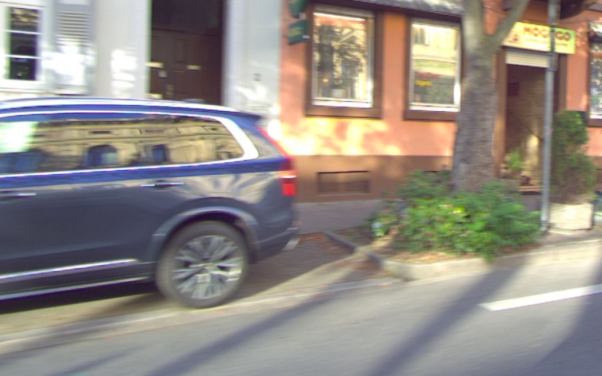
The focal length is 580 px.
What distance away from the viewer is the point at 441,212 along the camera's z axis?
679 cm

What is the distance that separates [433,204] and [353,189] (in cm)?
390

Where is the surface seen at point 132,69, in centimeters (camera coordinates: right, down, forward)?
(-251, -174, 923)

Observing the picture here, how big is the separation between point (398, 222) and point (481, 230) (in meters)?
1.01

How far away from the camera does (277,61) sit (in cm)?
1002

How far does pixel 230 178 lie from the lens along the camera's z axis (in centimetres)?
541

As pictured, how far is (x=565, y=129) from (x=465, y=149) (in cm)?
176

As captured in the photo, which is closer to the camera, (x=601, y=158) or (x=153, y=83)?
(x=153, y=83)

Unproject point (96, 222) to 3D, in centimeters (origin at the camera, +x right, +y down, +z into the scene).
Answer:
(-160, 25, 502)

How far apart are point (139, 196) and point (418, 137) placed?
703 centimetres

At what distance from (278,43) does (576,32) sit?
7069 mm

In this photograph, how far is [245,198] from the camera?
5.29 m

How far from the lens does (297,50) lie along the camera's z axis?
10.1 meters

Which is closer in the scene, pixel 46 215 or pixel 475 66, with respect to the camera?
pixel 46 215

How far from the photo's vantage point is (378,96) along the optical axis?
10633 mm

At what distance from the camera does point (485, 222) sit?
6.67 metres

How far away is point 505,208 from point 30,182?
489 centimetres

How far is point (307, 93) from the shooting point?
1021 centimetres

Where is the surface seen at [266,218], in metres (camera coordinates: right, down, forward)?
(-0.31, 0.27, 5.68)

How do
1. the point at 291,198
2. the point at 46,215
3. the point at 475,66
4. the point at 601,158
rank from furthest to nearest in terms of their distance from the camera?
the point at 601,158
the point at 475,66
the point at 291,198
the point at 46,215

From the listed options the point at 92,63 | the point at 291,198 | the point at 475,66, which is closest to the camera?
the point at 291,198

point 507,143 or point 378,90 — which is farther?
point 507,143

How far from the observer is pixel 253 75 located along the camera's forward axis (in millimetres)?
9843
